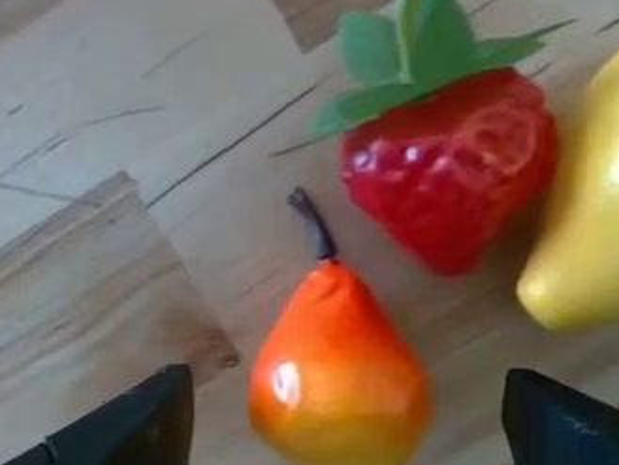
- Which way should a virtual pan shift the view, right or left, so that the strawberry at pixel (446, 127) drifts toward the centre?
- right
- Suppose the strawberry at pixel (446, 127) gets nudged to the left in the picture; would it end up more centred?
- yes
